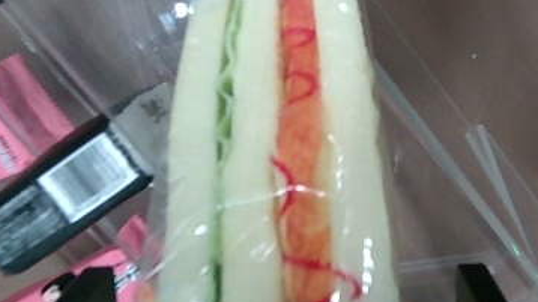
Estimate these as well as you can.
From the wrist camera view, how far is the sandwich at (278, 223) from the fingertips? Roughly 3.7 cm.
